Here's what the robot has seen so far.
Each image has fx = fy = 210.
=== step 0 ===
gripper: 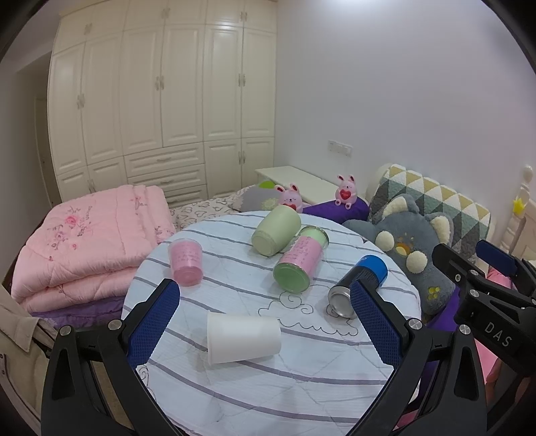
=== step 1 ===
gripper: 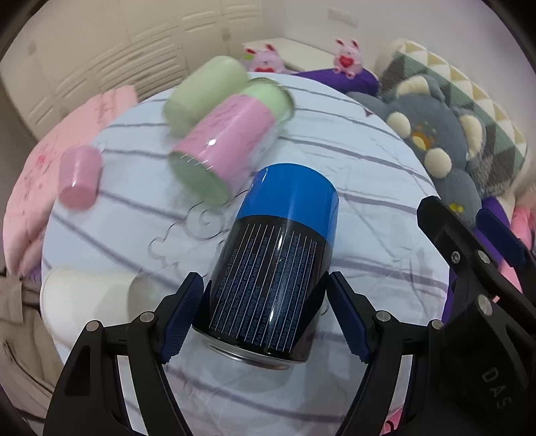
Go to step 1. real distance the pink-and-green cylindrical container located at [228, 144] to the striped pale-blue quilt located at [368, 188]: 14.0 cm.
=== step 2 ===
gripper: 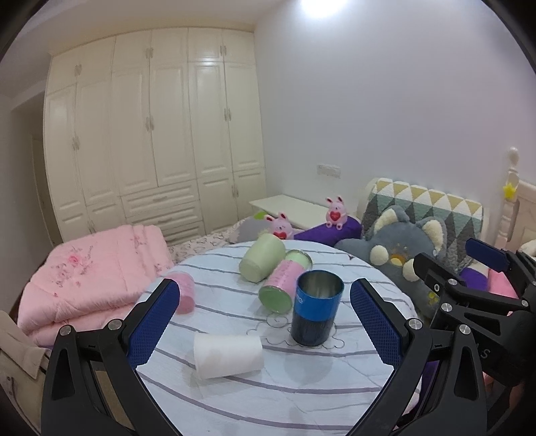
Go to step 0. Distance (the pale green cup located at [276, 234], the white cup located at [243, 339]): 23.6 cm.
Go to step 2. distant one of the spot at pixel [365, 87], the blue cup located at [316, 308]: The spot at pixel [365, 87].
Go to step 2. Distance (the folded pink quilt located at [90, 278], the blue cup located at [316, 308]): 98.5 cm.
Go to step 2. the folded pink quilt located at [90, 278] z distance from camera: 67.7 cm.
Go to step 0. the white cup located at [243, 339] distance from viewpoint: 20.5 cm.
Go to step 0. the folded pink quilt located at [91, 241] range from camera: 67.0 cm.
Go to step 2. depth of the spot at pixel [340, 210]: 99.7 cm.
